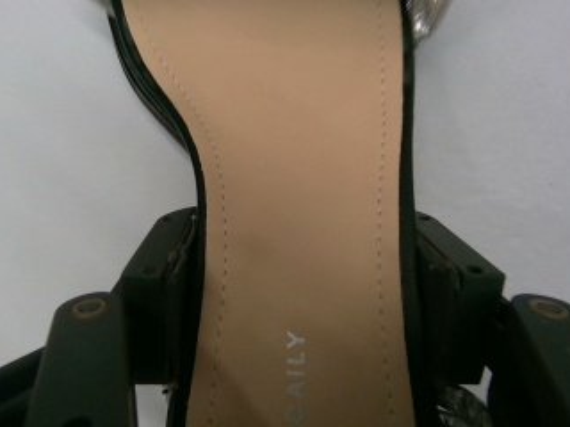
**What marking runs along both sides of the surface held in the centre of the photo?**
A dashed line of stitching runs along each side.

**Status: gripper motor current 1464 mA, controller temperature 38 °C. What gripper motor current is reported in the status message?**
1464 mA

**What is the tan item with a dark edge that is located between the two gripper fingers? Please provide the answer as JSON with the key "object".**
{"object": "shoe"}

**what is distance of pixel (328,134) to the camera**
0.082 m

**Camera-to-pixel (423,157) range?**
0.122 m

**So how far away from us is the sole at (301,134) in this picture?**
0.081 m

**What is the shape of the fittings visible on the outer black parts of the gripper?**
The fittings are round, like small rings.

